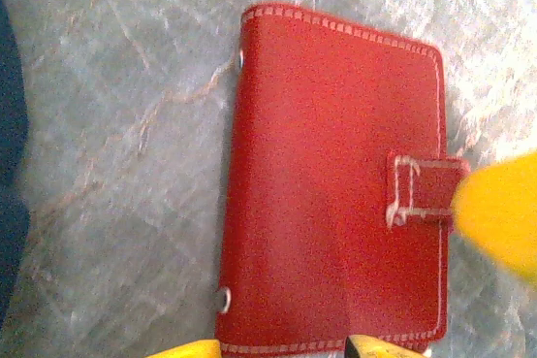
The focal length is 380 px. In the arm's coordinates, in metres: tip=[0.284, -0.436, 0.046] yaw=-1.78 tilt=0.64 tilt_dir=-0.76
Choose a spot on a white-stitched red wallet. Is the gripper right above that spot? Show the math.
White-stitched red wallet: at (330, 185)
Going straight down, the gripper lands at: (262, 343)
Gap right in the picture ~ 0.021 m
Gap up in the picture ~ 0.045 m
Picture right, in the arm's axes = (cos(yaw), sin(yaw)) = (cos(-1.78), sin(-1.78)) = (-0.208, -0.978)
Picture up, in the arm's axes = (-sin(yaw), cos(yaw)) = (0.978, -0.208)
Move = gap right * picture right + gap up * picture up = 0.021 * (-0.208, -0.978) + 0.045 * (0.978, -0.208) = (0.040, -0.030) m
Goal = tip + move = (0.284, -0.436) + (0.040, -0.030) = (0.324, -0.466) m
Length of the move = sqrt(0.040**2 + (-0.030)**2) = 0.050 m
Lined up (within 0.02 m)? 0.050 >= 0.02, so no
